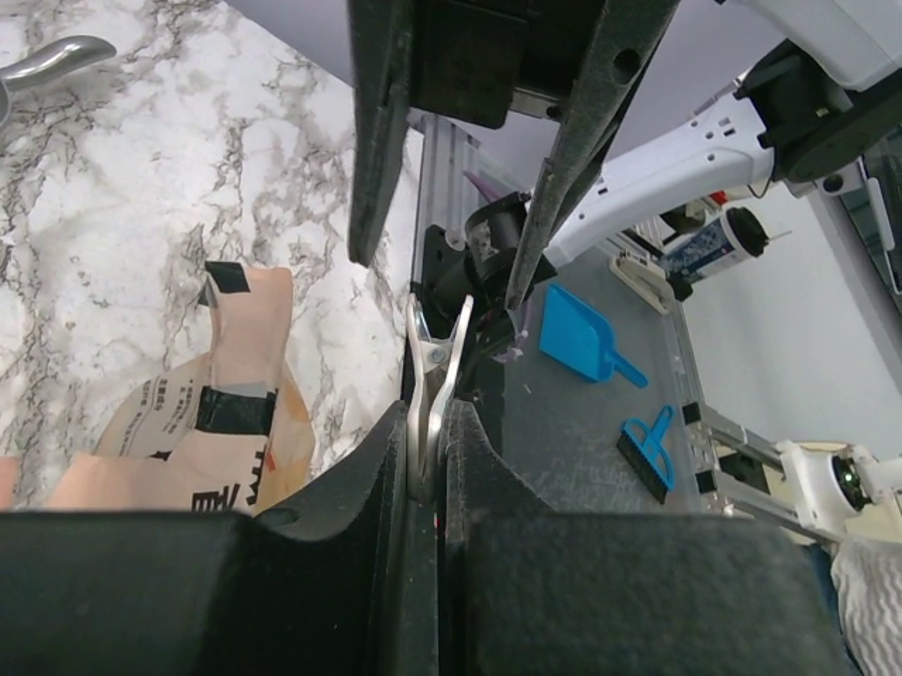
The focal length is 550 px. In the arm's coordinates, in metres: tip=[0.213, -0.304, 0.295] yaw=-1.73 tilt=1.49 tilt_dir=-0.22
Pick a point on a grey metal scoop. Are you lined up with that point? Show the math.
Grey metal scoop: pixel (73, 52)
Going straight down, the gripper lands at: (163, 583)
Error right in the image ≈ -0.166 m
Error up in the image ≈ 0.327 m
Image right, in the arm's axes = (cos(yaw), sin(yaw)) = (cos(-1.73), sin(-1.73)) = (-0.159, -0.987)
Image up, in the arm's axes = (-sin(yaw), cos(yaw)) = (0.987, -0.159)
Move = error right × image right + error up × image up = -0.166 × (-0.159, -0.987) + 0.327 × (0.987, -0.159) = (0.349, 0.112) m
Target = tip + move = (0.213, -0.304) + (0.349, 0.112) = (0.562, -0.192) m
Length of the move = √(0.349² + 0.112²) = 0.367 m
Lined up (within 0.02 m)? 0.367 ≥ 0.02, so no
